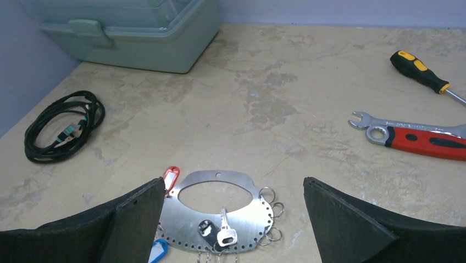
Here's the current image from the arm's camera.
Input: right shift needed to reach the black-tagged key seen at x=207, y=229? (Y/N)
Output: N
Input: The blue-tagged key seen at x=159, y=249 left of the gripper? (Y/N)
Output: Y
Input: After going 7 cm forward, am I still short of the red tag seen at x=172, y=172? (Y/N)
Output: Y
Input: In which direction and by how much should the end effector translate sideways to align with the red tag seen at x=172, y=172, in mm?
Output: 103 mm to the left
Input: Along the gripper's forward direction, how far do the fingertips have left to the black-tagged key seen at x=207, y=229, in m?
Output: 0.044 m
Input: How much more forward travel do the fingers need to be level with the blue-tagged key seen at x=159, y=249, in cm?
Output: 2.2 cm
